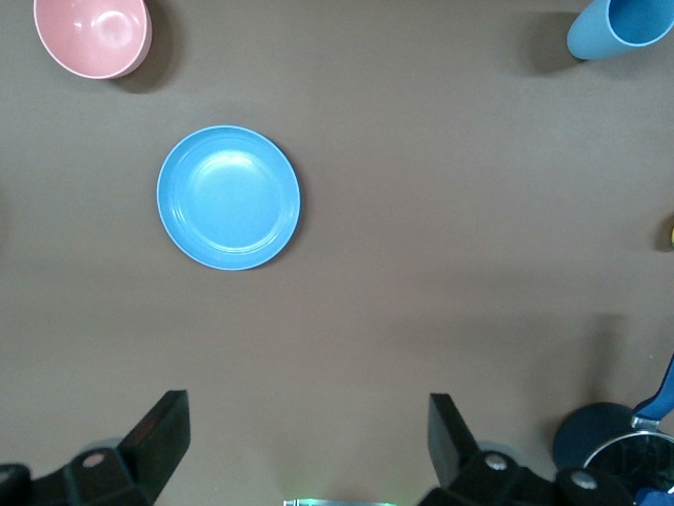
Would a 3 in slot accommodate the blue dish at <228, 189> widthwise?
no
